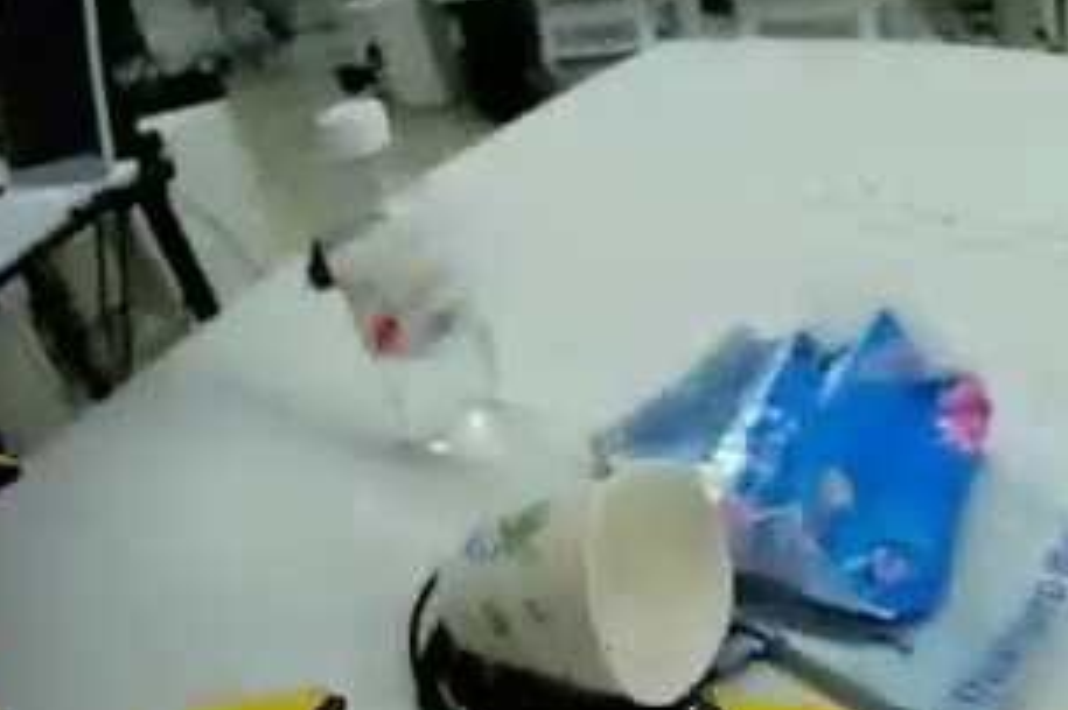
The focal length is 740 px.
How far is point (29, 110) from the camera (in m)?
0.607
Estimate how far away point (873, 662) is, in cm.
21.0
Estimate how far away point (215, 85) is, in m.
4.933
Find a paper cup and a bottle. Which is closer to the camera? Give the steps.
Paper cup: at (593, 592), depth: about 19.2 cm
Bottle: at (376, 253), depth: about 31.8 cm
Comparison: 19.2 < 31.8
Closer to the camera: paper cup
